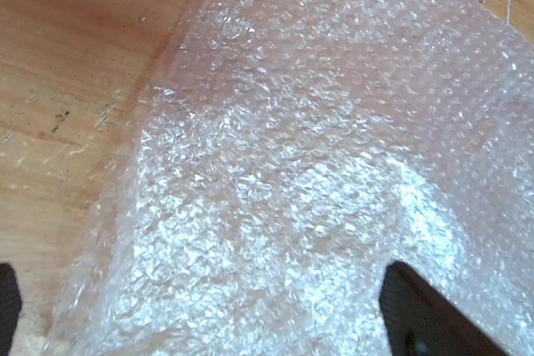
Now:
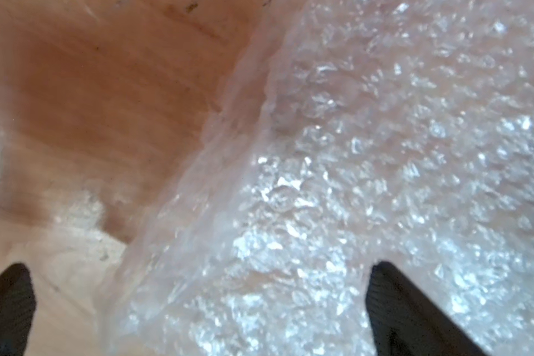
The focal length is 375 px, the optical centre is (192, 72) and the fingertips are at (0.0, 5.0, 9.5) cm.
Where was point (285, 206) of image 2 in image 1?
[165, 278]
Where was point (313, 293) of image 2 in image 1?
[203, 337]
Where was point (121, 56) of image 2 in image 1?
[13, 170]
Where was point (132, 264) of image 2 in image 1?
[57, 345]
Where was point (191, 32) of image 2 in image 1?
[57, 144]
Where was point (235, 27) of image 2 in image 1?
[86, 134]
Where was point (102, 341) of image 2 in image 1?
out of view
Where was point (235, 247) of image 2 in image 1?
[137, 318]
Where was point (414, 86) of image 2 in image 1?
[231, 173]
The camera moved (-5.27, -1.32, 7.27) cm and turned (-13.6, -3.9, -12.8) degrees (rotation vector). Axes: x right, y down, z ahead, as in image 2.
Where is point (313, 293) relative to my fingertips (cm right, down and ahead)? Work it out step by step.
Same point in image 1: (203, 337)
Lens distortion: small
Without the rotation = (203, 337) rotated by (13.6, 3.9, 12.8) degrees = (183, 220)
Shift in x = 183 − 313 = -130 px
Pixels from centre = 183 − 192 = -9 px
Depth = (focal length × move right − pixels from centre × move ahead) ÷ shift = (375 × (-5.27) − (-9) × 7.27) ÷ (-130) = (-1976.25 − (-65.43)) ÷ (-130) = -1910.82 ÷ (-130) = 14.7 cm
Right of the camera ≈ 4.7 cm
Down from the camera ≈ 8.1 cm
From the fingertips = (right, down, depth) − fingertips = (4.7, 8.1, 14.7) − (0.0, 5.0, 9.5) = (4.7, 3.1, 5.2) cm
Between the fingers? no
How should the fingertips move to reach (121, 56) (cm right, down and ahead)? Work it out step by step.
Same point in image 1: (13, 170)
Lens distortion: small
Without the rotation = (13, 170) rotated by (13.6, 3.9, 12.8) degrees = (40, 41)
Shift in x = 40 − 121 = -81 px
Pixels from centre = 40 − 192 = -152 px
Depth = (focal length × move right − pixels from centre × move ahead) ÷ shift = (375 × (-5.27) − (-152) × 7.27) ÷ (-81) = (-1976.25 − (-1105.04)) ÷ (-81) = -871.21 ÷ (-81) = 10.8 cm
Right of the camera = (x − centre x) × depth ÷ focal length = (121 − 192) × 10.8 ÷ 375 = -2.0 cm
Down from the camera = (y − centre y) × depth ÷ focal length = (56 − 72) × 10.8 ÷ 375 = -0.5 cm
From the fingertips = (right, down, depth) − fingertips = (-2.0, -0.5, 10.8) − (0.0, 5.0, 9.5) = (-2.0, -5.5, 1.3) cm
Between the fingers? no
